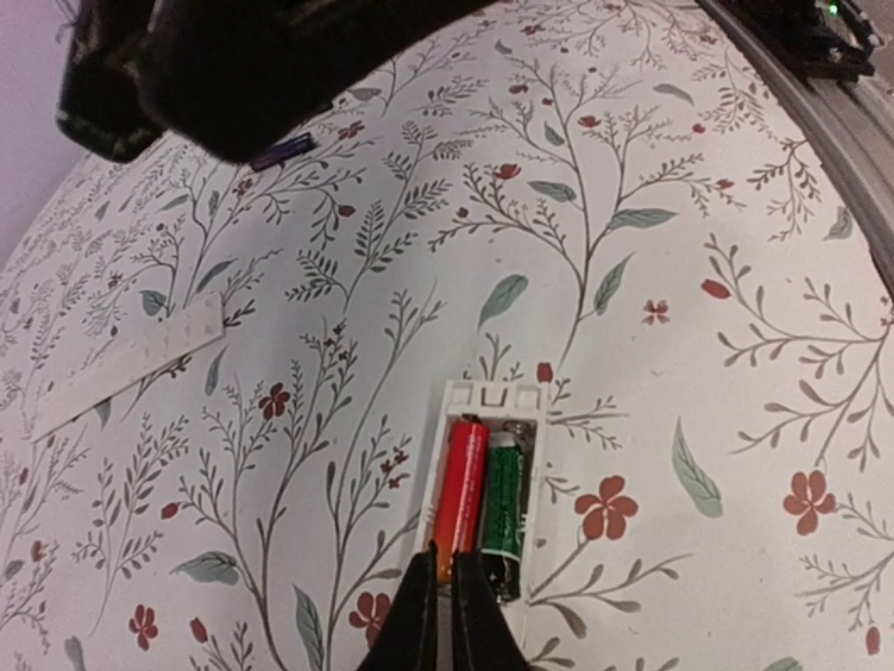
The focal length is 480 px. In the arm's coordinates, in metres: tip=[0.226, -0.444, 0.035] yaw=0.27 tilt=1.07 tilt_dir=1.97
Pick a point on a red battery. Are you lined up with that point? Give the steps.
Red battery: at (458, 489)
Spot straight below the gripper: (473, 581)
Offset right in the picture ≈ 0.001 m
Offset up in the picture ≈ 0.020 m
Picture right, in the arm's axes = (cos(yaw), sin(yaw)) = (cos(0.27), sin(0.27)) = (0.964, 0.267)
Picture up, in the arm's axes = (-sin(yaw), cos(yaw)) = (-0.267, 0.964)
Move = offset right × picture right + offset up × picture up = 0.001 × (0.964, 0.267) + 0.020 × (-0.267, 0.964) = (-0.004, 0.020) m
Target = tip + move = (0.226, -0.444) + (-0.004, 0.020) = (0.222, -0.424) m
Length of the move = √((-0.004)² + 0.020²) = 0.02040 m
Lined up (within 0.02 m)? 0.02040 ≥ 0.02, so no
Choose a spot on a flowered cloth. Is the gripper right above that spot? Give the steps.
Flowered cloth: at (699, 210)
Spot straight below the gripper: (473, 581)
Offset right in the picture ≈ 0.100 m
Offset up in the picture ≈ 0.127 m
Picture right, in the arm's axes = (cos(yaw), sin(yaw)) = (cos(0.27), sin(0.27)) = (0.964, 0.267)
Picture up, in the arm's axes = (-sin(yaw), cos(yaw)) = (-0.267, 0.964)
Move = offset right × picture right + offset up × picture up = 0.100 × (0.964, 0.267) + 0.127 × (-0.267, 0.964) = (0.062, 0.149) m
Target = tip + move = (0.226, -0.444) + (0.062, 0.149) = (0.288, -0.295) m
Length of the move = √(0.062² + 0.149²) = 0.161 m
Lined up (within 0.02 m)? 0.161 ≥ 0.02, so no
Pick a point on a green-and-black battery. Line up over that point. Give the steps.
Green-and-black battery: at (503, 502)
Spot straight below the gripper: (473, 581)
Offset right in the picture ≈ 0.013 m
Offset up in the picture ≈ 0.016 m
Picture right, in the arm's axes = (cos(yaw), sin(yaw)) = (cos(0.27), sin(0.27)) = (0.964, 0.267)
Picture up, in the arm's axes = (-sin(yaw), cos(yaw)) = (-0.267, 0.964)
Move = offset right × picture right + offset up × picture up = 0.013 × (0.964, 0.267) + 0.016 × (-0.267, 0.964) = (0.008, 0.019) m
Target = tip + move = (0.226, -0.444) + (0.008, 0.019) = (0.234, -0.425) m
Length of the move = √(0.008² + 0.019²) = 0.021 m
Lined up already (within 0.02 m)? 0.021 ≥ 0.02, so no
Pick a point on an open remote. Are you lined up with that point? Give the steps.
Open remote: at (492, 397)
Spot straight below the gripper: (473, 581)
Offset right in the picture ≈ 0.010 m
Offset up in the picture ≈ 0.045 m
Picture right, in the arm's axes = (cos(yaw), sin(yaw)) = (cos(0.27), sin(0.27)) = (0.964, 0.267)
Picture up, in the arm's axes = (-sin(yaw), cos(yaw)) = (-0.267, 0.964)
Move = offset right × picture right + offset up × picture up = 0.010 × (0.964, 0.267) + 0.045 × (-0.267, 0.964) = (-0.002, 0.046) m
Target = tip + move = (0.226, -0.444) + (-0.002, 0.046) = (0.224, -0.398) m
Length of the move = √((-0.002)² + 0.046²) = 0.046 m
Lined up (within 0.02 m)? 0.046 ≥ 0.02, so no
